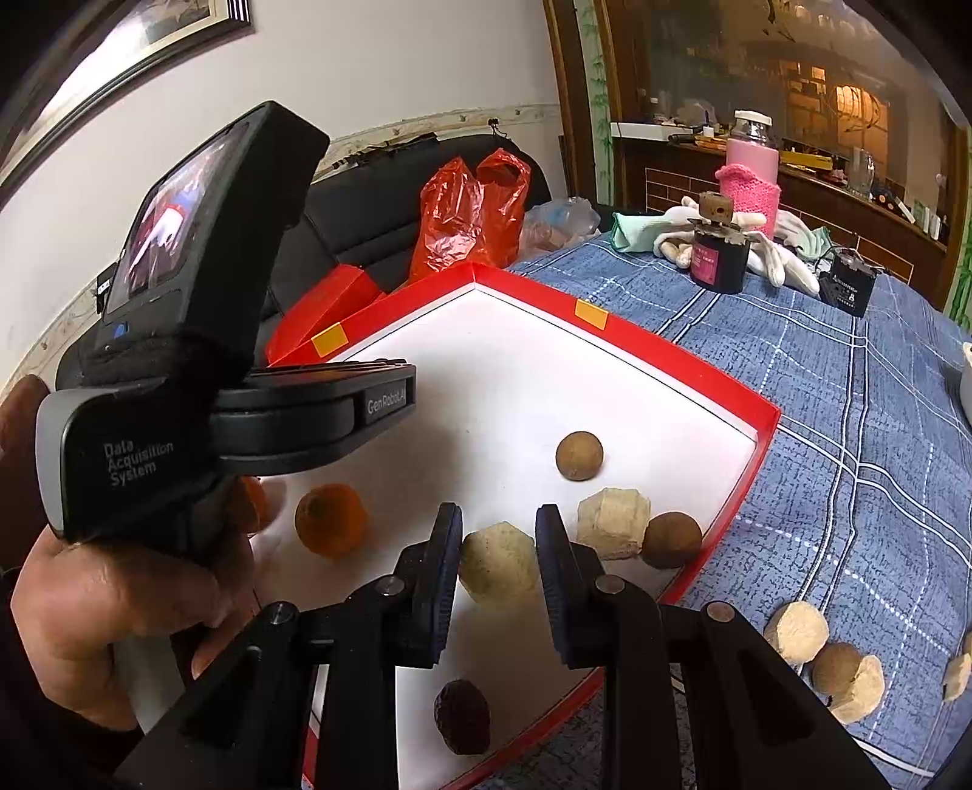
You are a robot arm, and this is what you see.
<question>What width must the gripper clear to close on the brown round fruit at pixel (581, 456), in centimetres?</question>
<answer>2.2</answer>
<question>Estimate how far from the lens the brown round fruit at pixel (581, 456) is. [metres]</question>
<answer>0.161</answer>
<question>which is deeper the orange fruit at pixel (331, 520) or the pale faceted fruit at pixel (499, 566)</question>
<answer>orange fruit</answer>
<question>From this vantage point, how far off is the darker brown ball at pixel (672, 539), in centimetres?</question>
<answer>12.7</answer>
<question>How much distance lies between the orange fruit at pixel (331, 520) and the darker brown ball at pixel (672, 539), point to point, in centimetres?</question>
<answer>13.8</answer>
